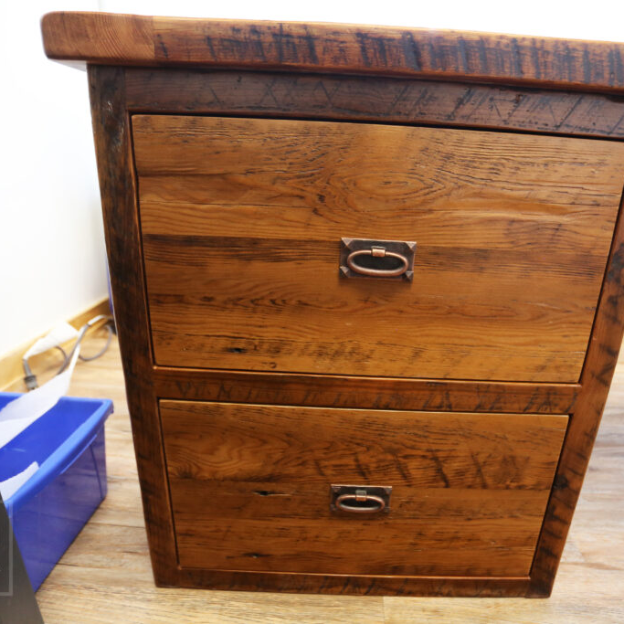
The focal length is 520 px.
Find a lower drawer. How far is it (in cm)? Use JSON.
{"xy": [322, 449], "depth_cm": 59.2}
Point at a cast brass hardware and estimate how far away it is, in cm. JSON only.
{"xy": [360, 499], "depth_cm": 60.6}
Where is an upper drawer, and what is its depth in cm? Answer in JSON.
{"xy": [371, 186], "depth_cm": 50.3}
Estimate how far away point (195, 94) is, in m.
0.481
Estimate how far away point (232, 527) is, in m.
0.629
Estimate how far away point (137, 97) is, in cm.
48.0
